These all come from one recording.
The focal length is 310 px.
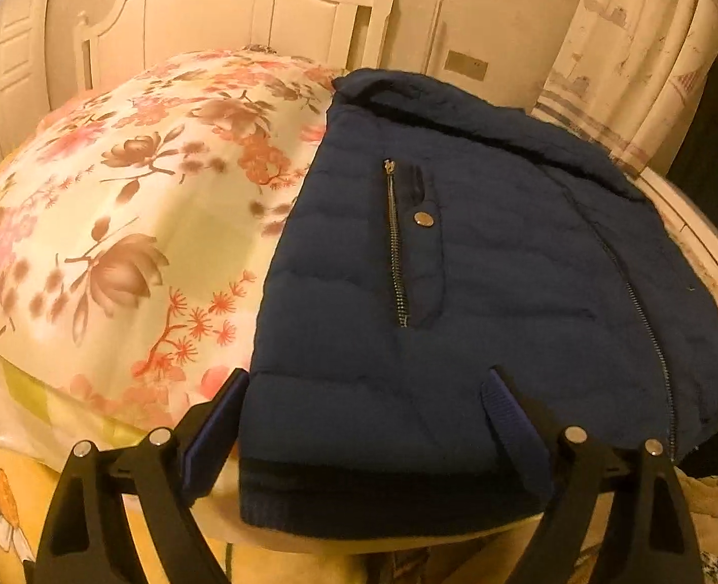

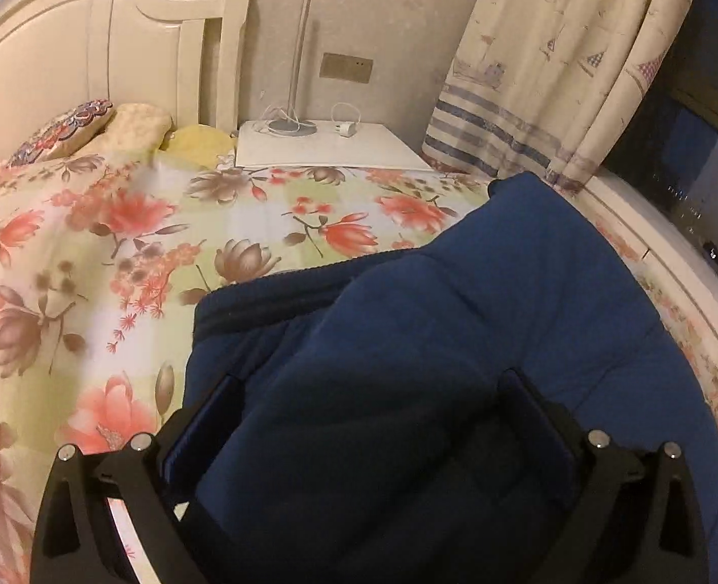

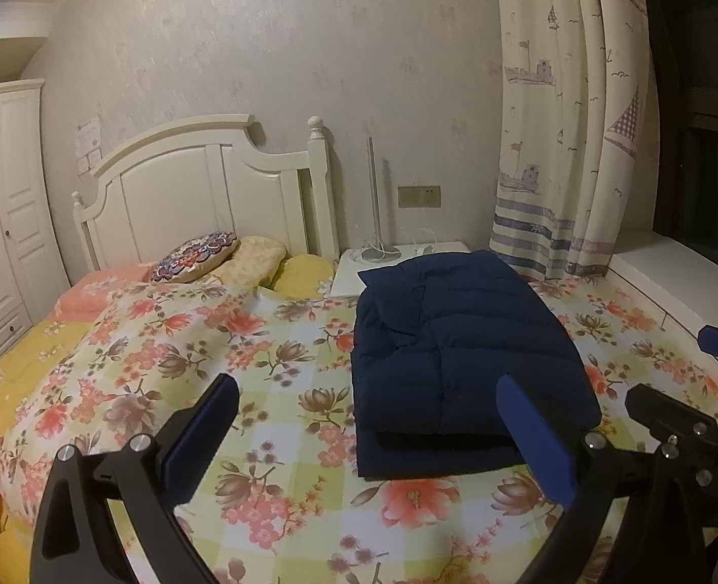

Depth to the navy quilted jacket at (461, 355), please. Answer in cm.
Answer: approximately 26.2 cm
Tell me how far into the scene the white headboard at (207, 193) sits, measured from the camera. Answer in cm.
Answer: approximately 122.0 cm
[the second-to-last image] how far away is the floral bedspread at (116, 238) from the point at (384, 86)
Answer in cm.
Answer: approximately 107.0 cm
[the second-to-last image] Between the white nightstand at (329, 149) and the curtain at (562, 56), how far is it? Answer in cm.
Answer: approximately 69.2 cm
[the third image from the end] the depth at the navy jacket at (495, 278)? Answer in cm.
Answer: approximately 16.4 cm
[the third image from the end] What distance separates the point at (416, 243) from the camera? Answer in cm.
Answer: approximately 17.0 cm
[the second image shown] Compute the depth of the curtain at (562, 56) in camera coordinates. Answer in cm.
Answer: approximately 47.6 cm
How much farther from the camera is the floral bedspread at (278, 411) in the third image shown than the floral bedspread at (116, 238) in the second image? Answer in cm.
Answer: 16.0 cm
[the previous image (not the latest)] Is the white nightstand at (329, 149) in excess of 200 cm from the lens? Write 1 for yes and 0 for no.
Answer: 0
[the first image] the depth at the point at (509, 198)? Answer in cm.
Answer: approximately 23.0 cm
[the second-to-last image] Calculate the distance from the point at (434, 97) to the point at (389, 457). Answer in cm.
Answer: approximately 127.6 cm
